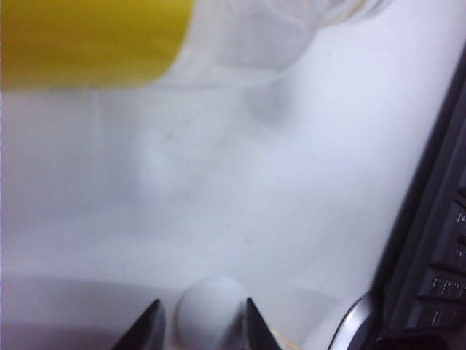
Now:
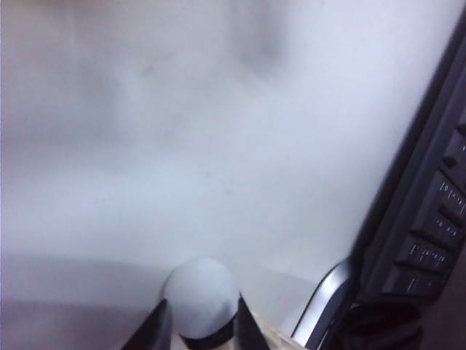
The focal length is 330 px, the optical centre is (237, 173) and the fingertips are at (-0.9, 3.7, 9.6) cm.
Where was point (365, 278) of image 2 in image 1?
[388, 316]
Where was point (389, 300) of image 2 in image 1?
[413, 334]
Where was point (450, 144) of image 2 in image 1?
[463, 176]
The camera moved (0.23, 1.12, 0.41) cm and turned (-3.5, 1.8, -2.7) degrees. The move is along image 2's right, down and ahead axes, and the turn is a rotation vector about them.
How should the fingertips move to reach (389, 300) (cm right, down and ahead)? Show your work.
In image 1: (413, 334)
Lens distortion: small
Without the rotation = (413, 334) rotated by (3.5, -1.8, 2.7) degrees = (388, 315)
Parallax in y = 315 - 300 = 15 px
Pixels from centre = 315 - 173 = 142 px
Depth = (focal length × move down - pixels from centre × move ahead) / parallax = (330 × 1.12 - 142 × 0.41) / 15 = (369.6 - 58.22) / 15 = 311.38 / 15 = 20.8 cm
Right of the camera = (x - centre x) × depth / focal length = (389 - 237) × 20.8 / 330 = 9.6 cm
Down from the camera = (y - centre y) × depth / focal length = (300 - 173) × 20.8 / 330 = 8.0 cm
From the fingertips = (right, down, depth) - fingertips = (9.6, 8.0, 20.8) - (-0.9, 3.7, 9.6) = (10.5, 4.3, 11.2) cm
Between the fingers? no
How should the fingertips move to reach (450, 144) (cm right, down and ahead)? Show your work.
In image 1: (463, 176)
Lens distortion: small
Without the rotation = (463, 176) rotated by (3.5, -1.8, 2.7) degrees = (448, 166)
Parallax in y = 166 - 144 = 22 px
Pixels from centre = 166 - 173 = -7 px
Depth = (focal length × move down - pixels from centre × move ahead) / parallax = (330 × 1.12 - (-7) × 0.41) / 22 = (369.6 - (-2.87)) / 22 = 372.47 / 22 = 16.9 cm
Right of the camera = (x - centre x) × depth / focal length = (450 - 237) × 16.9 / 330 = 10.9 cm
Down from the camera = (y - centre y) × depth / focal length = (144 - 173) × 16.9 / 330 = -1.5 cm
From the fingertips = (right, down, depth) - fingertips = (10.9, -1.5, 16.9) - (-0.9, 3.7, 9.6) = (11.8, -5.2, 7.3) cm
Between the fingers? no
